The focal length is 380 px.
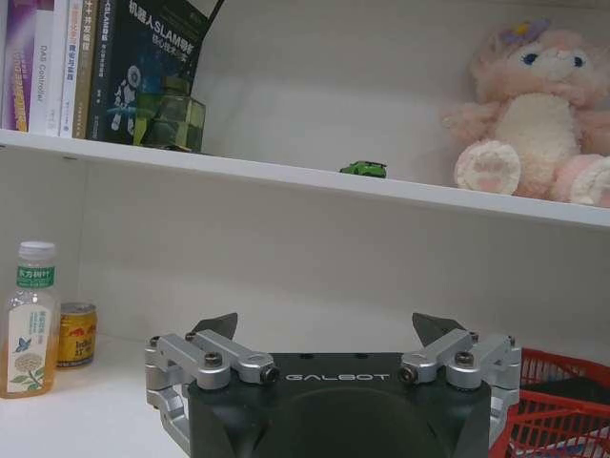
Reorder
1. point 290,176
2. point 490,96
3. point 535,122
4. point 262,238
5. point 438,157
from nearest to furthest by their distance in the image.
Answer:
point 290,176
point 535,122
point 490,96
point 438,157
point 262,238

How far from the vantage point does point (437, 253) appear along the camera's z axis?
24.88 inches

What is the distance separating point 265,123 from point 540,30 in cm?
42.8

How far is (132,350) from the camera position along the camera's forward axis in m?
0.665

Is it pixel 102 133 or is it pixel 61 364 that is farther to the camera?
pixel 61 364

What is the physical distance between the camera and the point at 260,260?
671 millimetres

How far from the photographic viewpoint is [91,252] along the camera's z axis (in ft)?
2.322

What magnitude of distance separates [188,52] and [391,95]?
0.346 meters

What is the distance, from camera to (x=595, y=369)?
23.33 inches

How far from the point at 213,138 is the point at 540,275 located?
23.80 inches

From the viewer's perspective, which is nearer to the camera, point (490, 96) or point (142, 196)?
point (490, 96)

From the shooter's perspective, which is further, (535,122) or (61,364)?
(61,364)

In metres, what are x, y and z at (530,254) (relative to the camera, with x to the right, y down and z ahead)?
(0.372, 0.035, 0.614)

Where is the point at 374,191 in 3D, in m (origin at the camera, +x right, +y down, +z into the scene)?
(0.074, -0.045, 0.407)

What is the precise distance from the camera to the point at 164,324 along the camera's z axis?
0.700 m

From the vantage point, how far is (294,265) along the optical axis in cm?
66.4

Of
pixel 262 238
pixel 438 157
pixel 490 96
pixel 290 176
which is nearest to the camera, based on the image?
pixel 290 176

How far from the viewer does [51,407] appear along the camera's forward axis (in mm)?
480

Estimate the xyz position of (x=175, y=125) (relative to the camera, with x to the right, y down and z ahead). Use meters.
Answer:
(-0.187, -0.155, 0.540)

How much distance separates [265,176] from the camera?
0.420 metres

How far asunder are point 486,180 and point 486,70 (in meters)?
0.222

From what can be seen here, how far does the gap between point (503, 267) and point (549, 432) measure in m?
0.251

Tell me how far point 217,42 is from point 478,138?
0.463 meters
